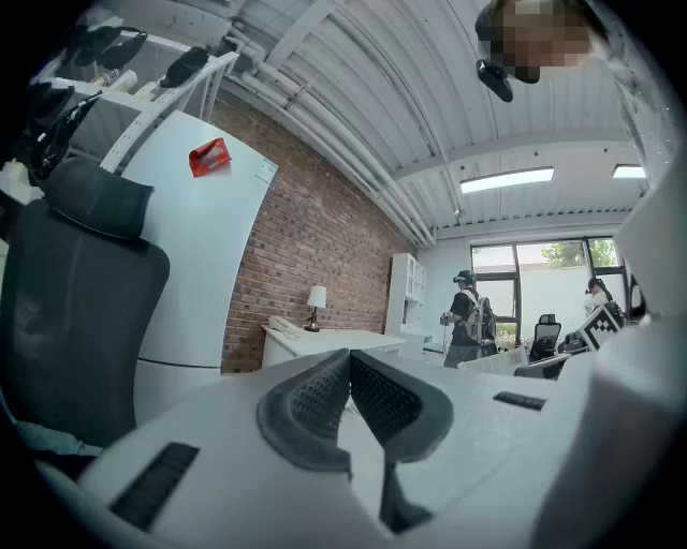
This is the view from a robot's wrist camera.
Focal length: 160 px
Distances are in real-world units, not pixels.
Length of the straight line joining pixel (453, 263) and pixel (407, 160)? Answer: about 2.13 m
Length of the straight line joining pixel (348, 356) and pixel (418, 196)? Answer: about 2.90 m
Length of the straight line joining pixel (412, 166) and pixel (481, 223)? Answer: about 2.03 m
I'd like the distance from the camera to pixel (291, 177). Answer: about 1.30 m
